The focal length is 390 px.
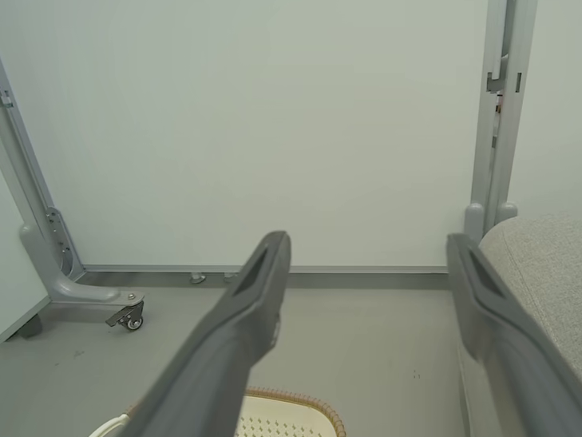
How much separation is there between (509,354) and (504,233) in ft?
1.58

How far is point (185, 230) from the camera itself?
3.103 feet

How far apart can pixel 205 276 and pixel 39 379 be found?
1.277 ft

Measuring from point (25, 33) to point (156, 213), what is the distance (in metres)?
0.42

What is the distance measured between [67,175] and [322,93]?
0.60 m

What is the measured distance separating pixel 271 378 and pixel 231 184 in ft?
1.31

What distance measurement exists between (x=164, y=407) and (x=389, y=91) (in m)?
0.73

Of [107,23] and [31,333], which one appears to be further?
[31,333]

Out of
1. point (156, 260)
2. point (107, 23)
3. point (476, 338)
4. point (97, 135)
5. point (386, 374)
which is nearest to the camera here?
point (476, 338)

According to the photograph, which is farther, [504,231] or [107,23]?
[107,23]

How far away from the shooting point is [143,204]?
36.90 inches

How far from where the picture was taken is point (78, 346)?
2.965 ft

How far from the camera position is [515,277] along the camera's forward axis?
15.91 inches

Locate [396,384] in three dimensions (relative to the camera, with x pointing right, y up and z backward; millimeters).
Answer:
(185, -294, -673)

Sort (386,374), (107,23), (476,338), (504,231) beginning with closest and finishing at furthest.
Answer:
(476,338), (504,231), (386,374), (107,23)

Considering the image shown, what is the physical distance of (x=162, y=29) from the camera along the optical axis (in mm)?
758

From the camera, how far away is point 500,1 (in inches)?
23.98

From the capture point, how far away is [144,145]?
0.87m

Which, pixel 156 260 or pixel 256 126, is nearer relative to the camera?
pixel 256 126

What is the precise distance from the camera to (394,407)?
2.086ft

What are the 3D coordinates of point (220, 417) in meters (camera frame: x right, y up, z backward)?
(-0.012, -0.034, -0.069)

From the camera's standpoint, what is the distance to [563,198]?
28.17 inches

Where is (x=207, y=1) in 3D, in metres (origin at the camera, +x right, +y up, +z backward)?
(-0.147, 0.386, -0.718)
